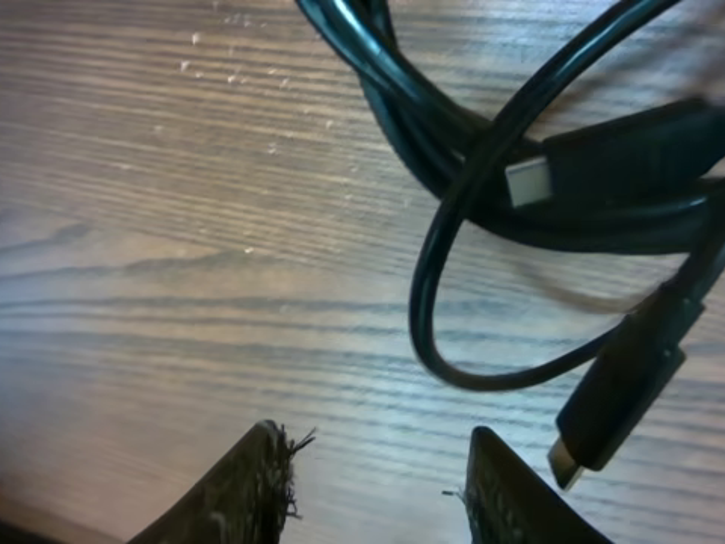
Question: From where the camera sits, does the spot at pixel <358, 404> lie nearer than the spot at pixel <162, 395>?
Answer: Yes

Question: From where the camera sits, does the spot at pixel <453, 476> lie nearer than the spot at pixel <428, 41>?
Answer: No

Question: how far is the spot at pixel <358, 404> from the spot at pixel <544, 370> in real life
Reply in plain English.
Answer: Estimated: 3.0 inches.

